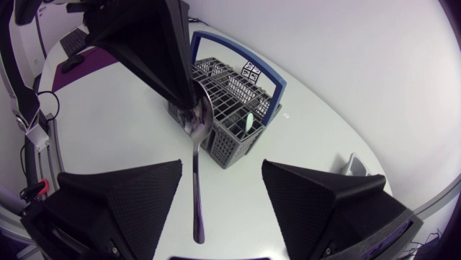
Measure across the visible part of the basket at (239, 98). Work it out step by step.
True size: about 18.7 cm
Edge pixels: (202, 147), (242, 76)
Apparent size = sqrt((242 - 202)^2 + (147 - 76)^2) = 81 px
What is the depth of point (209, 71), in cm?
34.9
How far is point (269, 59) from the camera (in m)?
0.74
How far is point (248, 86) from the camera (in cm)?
34.9
